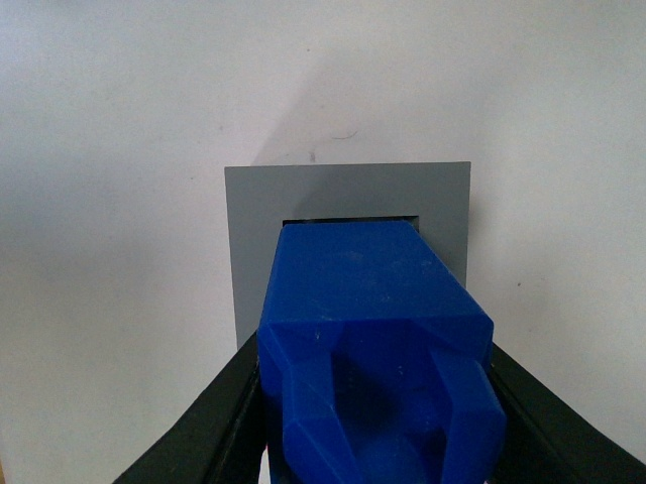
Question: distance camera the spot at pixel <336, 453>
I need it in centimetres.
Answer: The camera is 6.3 cm from the spot at pixel <336, 453>.

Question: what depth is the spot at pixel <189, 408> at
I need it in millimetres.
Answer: It's about 69 mm away.

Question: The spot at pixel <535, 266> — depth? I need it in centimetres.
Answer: That's 25.0 cm.

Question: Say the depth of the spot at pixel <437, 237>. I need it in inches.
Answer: Roughly 6.0 in.

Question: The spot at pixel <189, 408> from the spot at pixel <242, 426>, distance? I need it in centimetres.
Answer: The distance is about 1.0 cm.

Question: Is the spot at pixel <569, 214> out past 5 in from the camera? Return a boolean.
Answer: true

